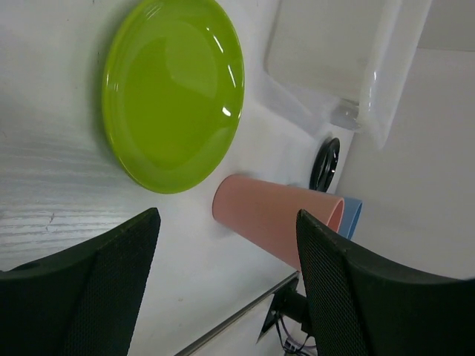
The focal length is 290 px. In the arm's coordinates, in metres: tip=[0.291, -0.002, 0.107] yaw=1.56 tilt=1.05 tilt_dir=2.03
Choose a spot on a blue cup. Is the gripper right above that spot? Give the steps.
Blue cup: at (353, 205)
Where the gripper would land: (106, 167)
Gap right in the picture ≈ 0.319 m
Gap up in the picture ≈ -0.159 m
Picture right, in the arm's axes = (cos(yaw), sin(yaw)) = (cos(1.56), sin(1.56)) = (0.011, 1.000)
Picture up, in the arm's axes = (-sin(yaw), cos(yaw)) = (-1.000, 0.011)
Move = gap right × picture right + gap up × picture up = 0.319 × (0.011, 1.000) + (-0.159) × (-1.000, 0.011) = (0.163, 0.317) m
Target = tip + move = (0.291, -0.002) + (0.163, 0.317) = (0.454, 0.315) m
Distance to move = √(0.163² + 0.317²) = 0.356 m
Lined up (within 0.02 m)? 0.356 ≥ 0.02, so no
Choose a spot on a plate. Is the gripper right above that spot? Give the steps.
Plate: at (174, 81)
Where the gripper would land: (106, 167)
Gap right in the picture ≈ 0.064 m
Gap up in the picture ≈ 0.049 m
Picture right, in the arm's axes = (cos(yaw), sin(yaw)) = (cos(1.56), sin(1.56)) = (0.011, 1.000)
Picture up, in the arm's axes = (-sin(yaw), cos(yaw)) = (-1.000, 0.011)
Move = gap right × picture right + gap up × picture up = 0.064 × (0.011, 1.000) + 0.049 × (-1.000, 0.011) = (-0.048, 0.065) m
Target = tip + move = (0.291, -0.002) + (-0.048, 0.065) = (0.243, 0.063) m
Distance to move = √((-0.048)² + 0.065²) = 0.081 m
Lined up (within 0.02 m)? 0.081 ≥ 0.02, so no
